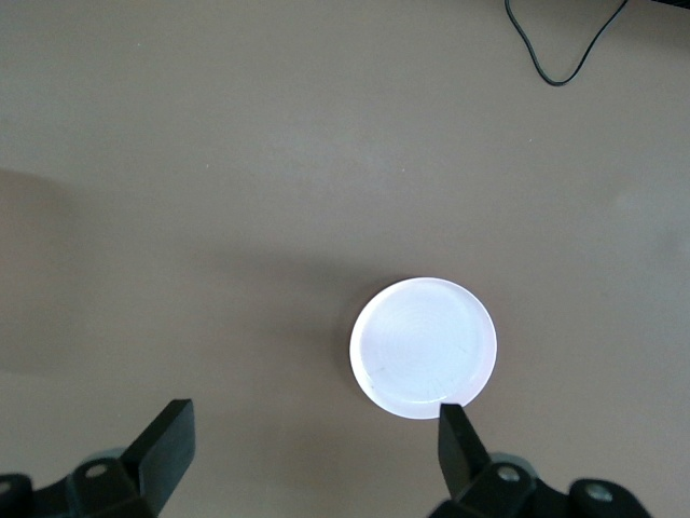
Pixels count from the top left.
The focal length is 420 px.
### How far are you from the plate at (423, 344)? Measure from the fingertips.
A: 38.9 cm
B: 72.9 cm
C: 136.6 cm
A

